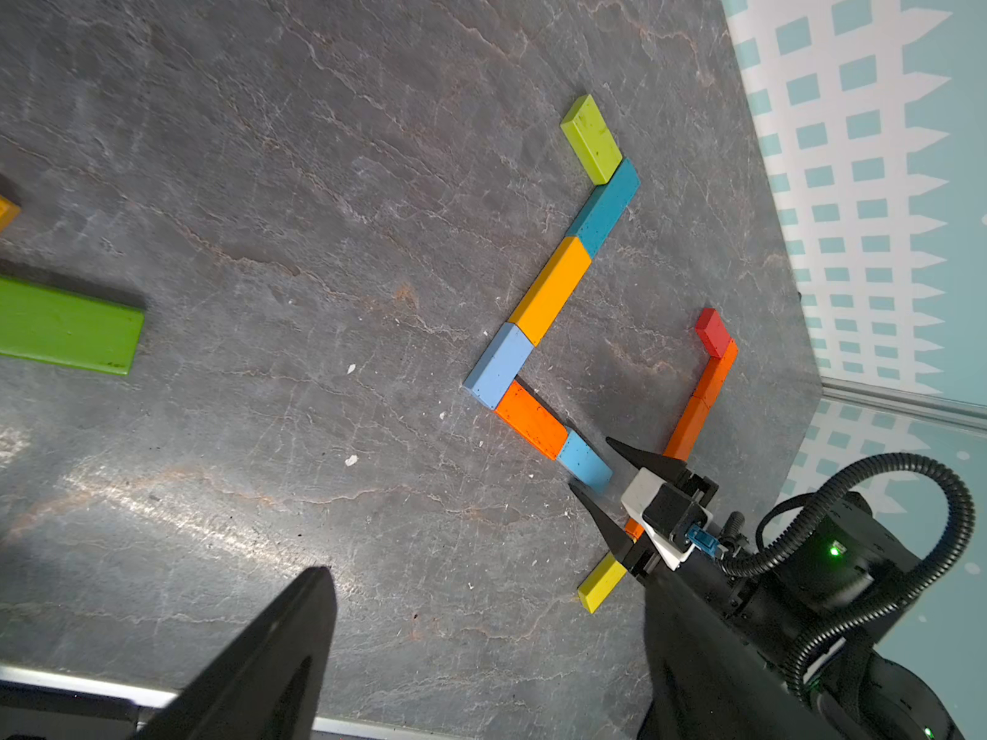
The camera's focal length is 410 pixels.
can u tell if the short pale-blue block at (507, 353) is left or right of gripper
Tell me briefly.
Should be right.
can u tell if the orange block at (519, 409) is left or right of gripper
Tell me briefly.
Should be right.
can u tell if the yellow block at (552, 288) is left or right of gripper
Tell me briefly.
Should be right.
